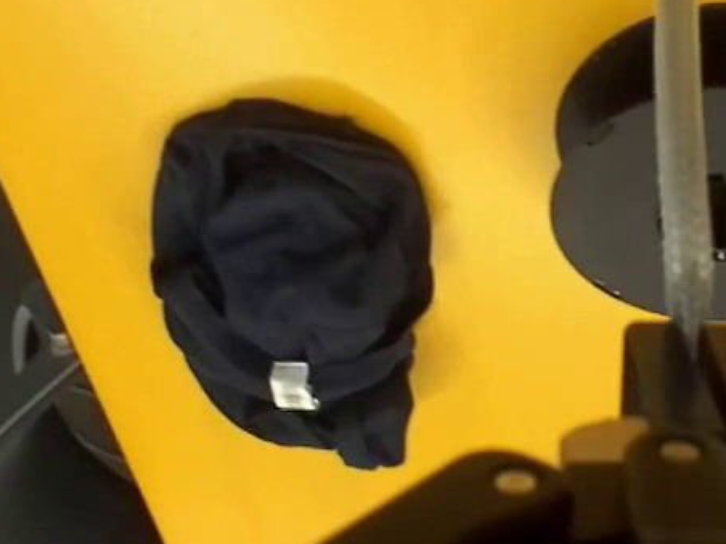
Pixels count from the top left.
By how much does the camera's distance to point (373,130) exceed its distance to point (497,506)? I need it in mm.
634 mm

Point (146,53) is how far from the camera? I need it in mm.
733 mm

please estimate depth for point (447,212)
I need it in mm.
798 mm

What's the distance between point (447,212) and point (497,506)? I need it in mm.
687 mm

depth from camera for point (368,243)
I need it in mm.
754 mm

Has point (328,300) got more than 2000 mm of space between it and the camera?
nope

Distance, point (146,53) to point (304,76)? I need it in mm.
97 mm

Say the depth of point (304,76). I need it in mm.
725 mm

